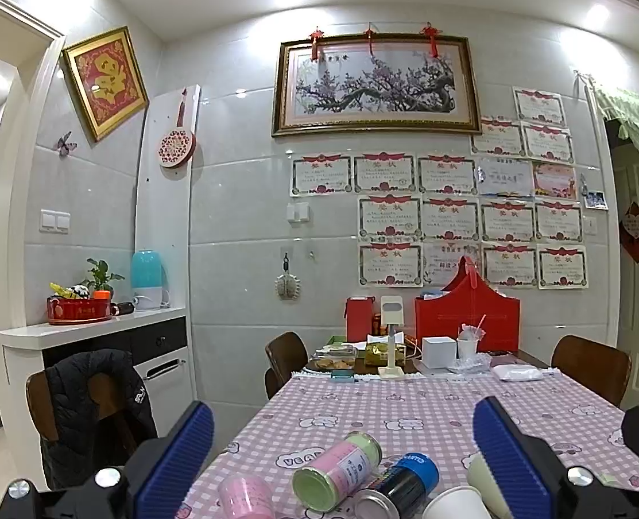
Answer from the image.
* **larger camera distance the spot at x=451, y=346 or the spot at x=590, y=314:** the spot at x=590, y=314
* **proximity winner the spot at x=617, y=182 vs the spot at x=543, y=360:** the spot at x=543, y=360
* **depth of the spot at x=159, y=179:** 1.69 meters
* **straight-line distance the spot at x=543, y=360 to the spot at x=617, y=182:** 1.59 meters
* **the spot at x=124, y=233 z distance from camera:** 1.63 meters
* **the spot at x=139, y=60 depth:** 1.62 meters
